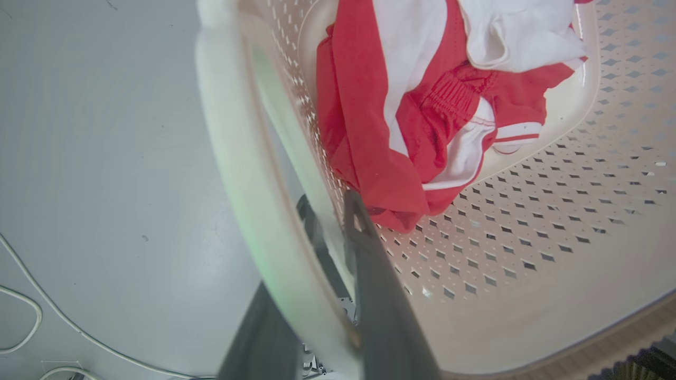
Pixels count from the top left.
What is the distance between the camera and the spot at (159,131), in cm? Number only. 44.1
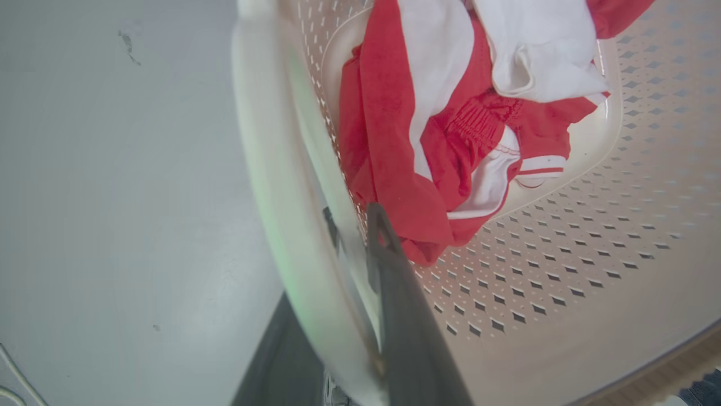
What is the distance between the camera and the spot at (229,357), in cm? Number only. 42.7
